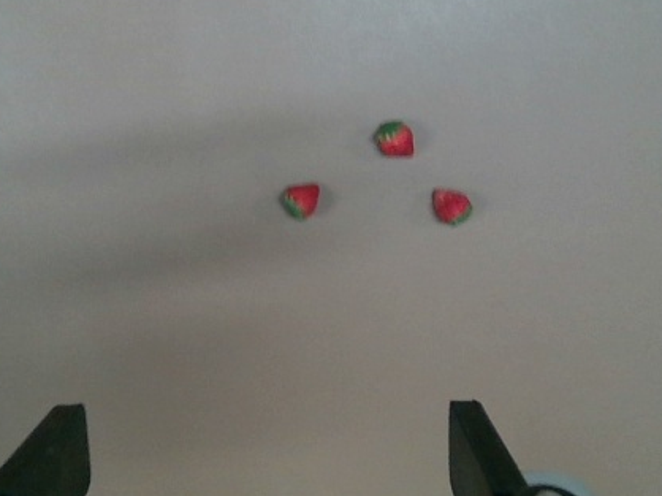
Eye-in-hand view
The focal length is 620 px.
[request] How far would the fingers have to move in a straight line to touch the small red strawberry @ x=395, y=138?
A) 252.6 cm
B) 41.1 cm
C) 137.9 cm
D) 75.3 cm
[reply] B
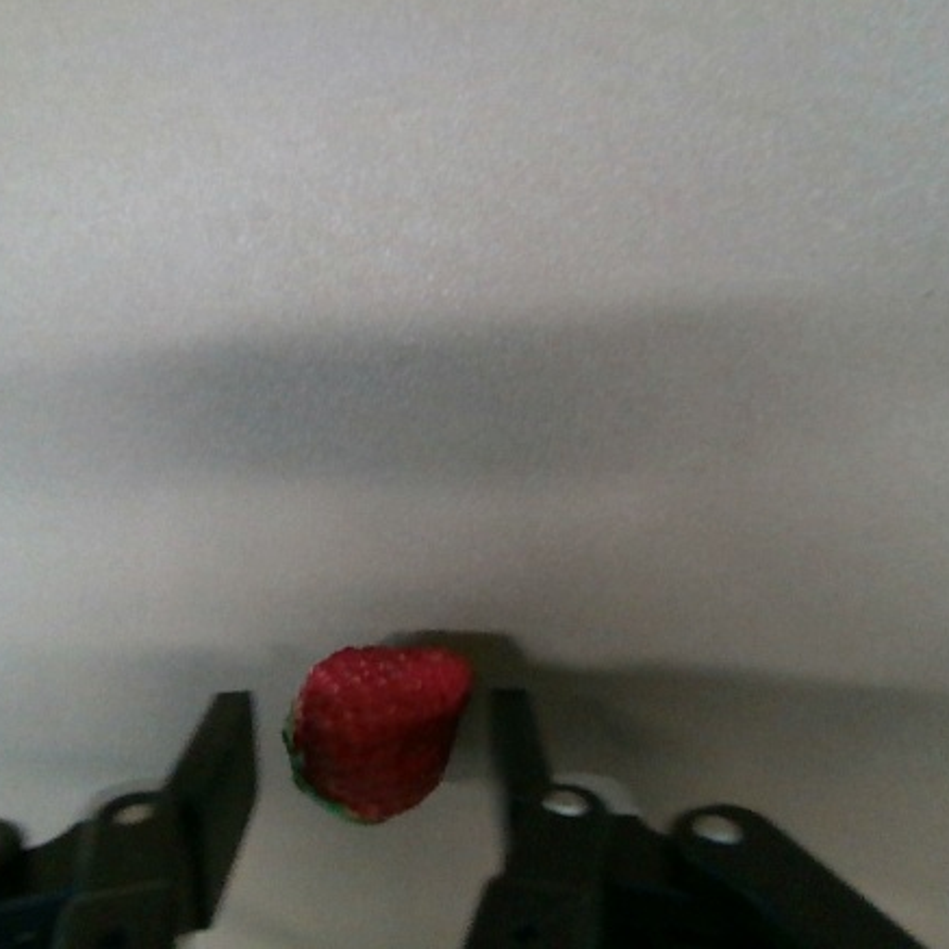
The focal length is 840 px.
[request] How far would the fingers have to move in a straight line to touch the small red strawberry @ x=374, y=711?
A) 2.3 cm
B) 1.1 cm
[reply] A
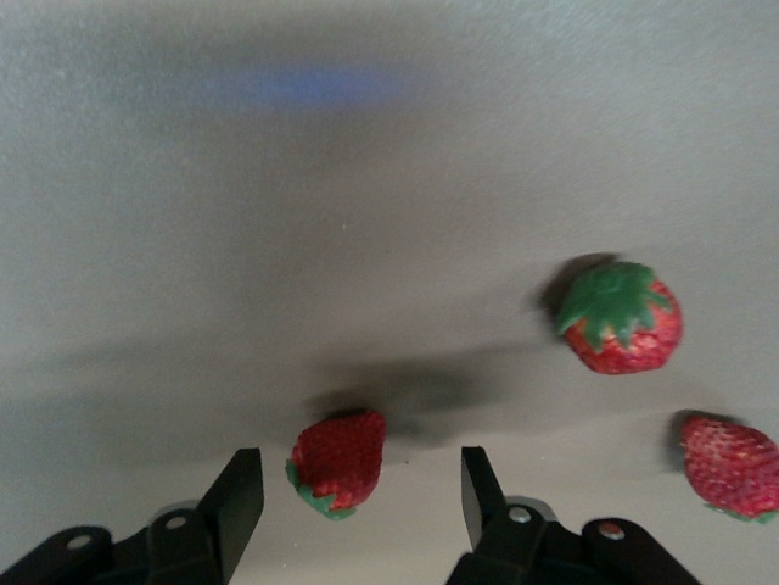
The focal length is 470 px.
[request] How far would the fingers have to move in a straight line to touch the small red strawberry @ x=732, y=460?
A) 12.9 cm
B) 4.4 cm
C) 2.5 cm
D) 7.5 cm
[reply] A
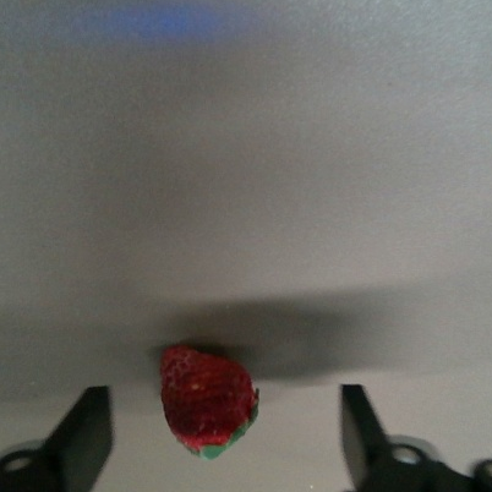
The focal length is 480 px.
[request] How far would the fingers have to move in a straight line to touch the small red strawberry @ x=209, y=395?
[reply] 1.6 cm
